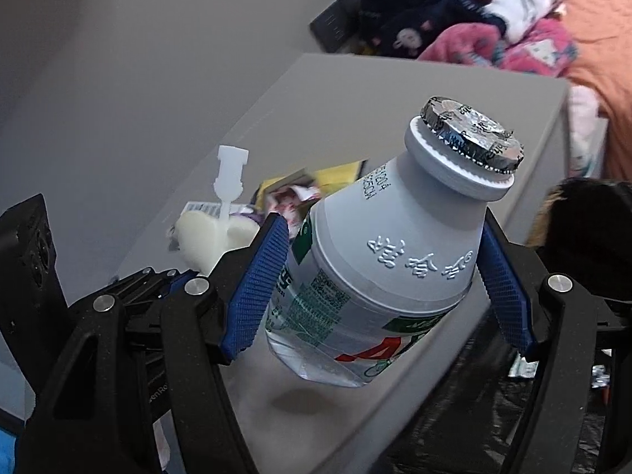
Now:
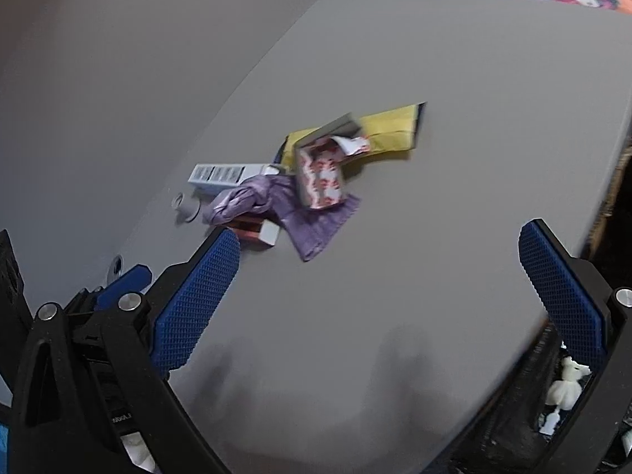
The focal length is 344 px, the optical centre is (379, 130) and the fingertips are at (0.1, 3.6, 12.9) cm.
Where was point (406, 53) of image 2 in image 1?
[359, 116]
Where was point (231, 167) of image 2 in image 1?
[216, 205]
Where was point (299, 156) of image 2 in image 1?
[266, 199]
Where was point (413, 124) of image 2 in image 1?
[355, 177]
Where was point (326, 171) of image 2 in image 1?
[288, 212]
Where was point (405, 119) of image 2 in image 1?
[350, 173]
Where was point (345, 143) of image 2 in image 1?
[301, 191]
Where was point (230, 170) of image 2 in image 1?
[215, 208]
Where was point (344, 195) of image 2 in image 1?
[300, 231]
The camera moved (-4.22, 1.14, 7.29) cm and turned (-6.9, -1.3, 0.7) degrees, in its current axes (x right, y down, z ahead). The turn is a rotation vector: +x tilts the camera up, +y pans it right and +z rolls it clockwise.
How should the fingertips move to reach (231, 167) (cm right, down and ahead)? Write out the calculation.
Same point in image 1: (216, 205)
Lens distortion: too large to triangulate
Estimated depth ≈ 33.1 cm
Right of the camera ≈ -15.3 cm
Down from the camera ≈ 3.8 cm
Offset = (right, down, depth) − fingertips = (-15.3, 3.8, 33.1) − (0.1, 3.6, 12.9) = (-15.4, 0.2, 20.2) cm
Would closing now pinch that exact spot? no
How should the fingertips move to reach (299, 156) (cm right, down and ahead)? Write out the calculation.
Same point in image 1: (266, 199)
Lens distortion: too large to triangulate
Estimated depth ≈ 26.3 cm
Right of the camera = (x − centre x) × depth ÷ focal length = (299 − 379) × 26.3 ÷ 344 = -6.1 cm
Down from the camera = (y − centre y) × depth ÷ focal length = (156 − 130) × 26.3 ÷ 344 = 2.0 cm
Offset = (right, down, depth) − fingertips = (-6.1, 2.0, 26.3) − (0.1, 3.6, 12.9) = (-6.2, -1.6, 13.4) cm
Would closing now pinch that exact spot? no
